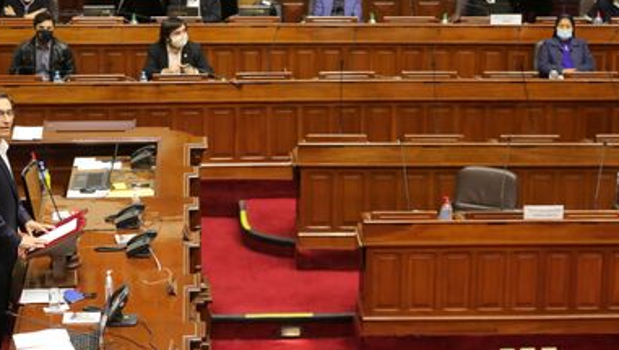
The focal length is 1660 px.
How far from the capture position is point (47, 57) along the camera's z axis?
12.9 meters

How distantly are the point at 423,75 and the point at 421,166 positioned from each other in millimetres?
1544

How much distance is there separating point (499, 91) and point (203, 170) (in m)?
2.38

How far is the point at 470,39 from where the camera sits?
14298 mm

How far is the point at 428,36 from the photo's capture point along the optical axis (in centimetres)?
1430

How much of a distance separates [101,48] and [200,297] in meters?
4.62

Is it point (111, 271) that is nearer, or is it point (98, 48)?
point (111, 271)

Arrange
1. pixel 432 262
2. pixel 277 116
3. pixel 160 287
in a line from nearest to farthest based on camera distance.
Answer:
1. pixel 160 287
2. pixel 432 262
3. pixel 277 116

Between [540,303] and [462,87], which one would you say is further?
[462,87]

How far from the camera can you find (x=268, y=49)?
14080mm

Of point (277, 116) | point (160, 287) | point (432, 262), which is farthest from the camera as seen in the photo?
point (277, 116)

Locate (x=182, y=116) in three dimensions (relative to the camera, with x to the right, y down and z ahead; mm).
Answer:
(-976, -451, 12748)

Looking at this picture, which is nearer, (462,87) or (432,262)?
(432,262)

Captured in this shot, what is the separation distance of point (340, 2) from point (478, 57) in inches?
63.0

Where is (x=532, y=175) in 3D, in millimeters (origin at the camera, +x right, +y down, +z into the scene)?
(1576, 1, 11782)

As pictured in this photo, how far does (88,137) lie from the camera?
36.4 ft

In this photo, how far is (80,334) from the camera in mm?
7861

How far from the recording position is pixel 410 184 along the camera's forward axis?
38.2ft

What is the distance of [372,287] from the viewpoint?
10347 mm

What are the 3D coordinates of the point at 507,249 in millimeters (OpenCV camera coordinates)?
(1242, 469, 10416)

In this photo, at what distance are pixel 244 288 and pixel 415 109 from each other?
244 centimetres

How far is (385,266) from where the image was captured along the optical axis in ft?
33.9

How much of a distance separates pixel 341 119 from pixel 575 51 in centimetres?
217
